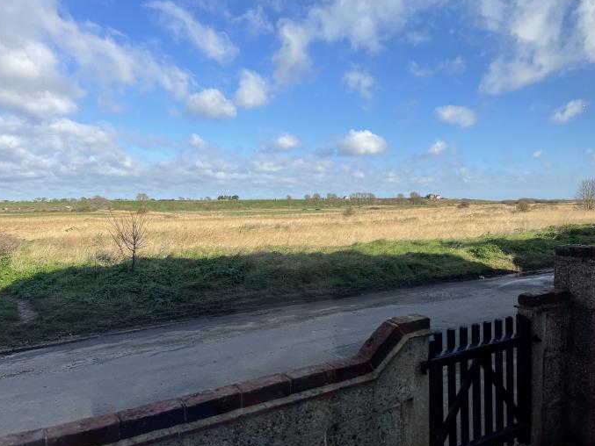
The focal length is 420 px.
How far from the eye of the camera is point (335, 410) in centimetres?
287

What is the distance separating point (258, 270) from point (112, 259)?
602 centimetres

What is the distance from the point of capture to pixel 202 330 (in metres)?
9.15

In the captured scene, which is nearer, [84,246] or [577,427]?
[577,427]

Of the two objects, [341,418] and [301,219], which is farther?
[301,219]

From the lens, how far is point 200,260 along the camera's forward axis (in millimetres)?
14970

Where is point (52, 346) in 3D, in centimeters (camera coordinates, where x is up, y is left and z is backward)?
(-252, 501, -859)

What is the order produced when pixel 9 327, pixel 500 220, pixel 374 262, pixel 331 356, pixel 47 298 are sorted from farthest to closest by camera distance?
pixel 500 220, pixel 374 262, pixel 47 298, pixel 9 327, pixel 331 356

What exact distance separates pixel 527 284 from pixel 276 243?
1084 cm

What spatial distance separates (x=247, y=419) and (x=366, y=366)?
2.98 ft

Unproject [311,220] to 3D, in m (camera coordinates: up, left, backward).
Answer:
(0.20, -1.35, -39.90)

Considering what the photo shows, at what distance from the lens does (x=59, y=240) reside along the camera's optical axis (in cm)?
2113

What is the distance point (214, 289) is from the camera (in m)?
12.2

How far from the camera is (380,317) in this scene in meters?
9.49

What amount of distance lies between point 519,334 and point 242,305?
8.25 m

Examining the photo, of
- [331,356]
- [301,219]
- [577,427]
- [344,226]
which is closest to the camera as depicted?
[577,427]

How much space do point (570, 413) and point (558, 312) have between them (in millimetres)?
1021

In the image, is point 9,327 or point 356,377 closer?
point 356,377

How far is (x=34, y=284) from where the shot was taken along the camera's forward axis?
12399mm

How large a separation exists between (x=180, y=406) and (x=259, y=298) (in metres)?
9.38

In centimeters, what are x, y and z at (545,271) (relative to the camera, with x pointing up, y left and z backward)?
(-179, -906, -1528)

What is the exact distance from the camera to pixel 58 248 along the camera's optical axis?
17.8m

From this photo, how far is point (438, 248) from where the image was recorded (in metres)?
17.9
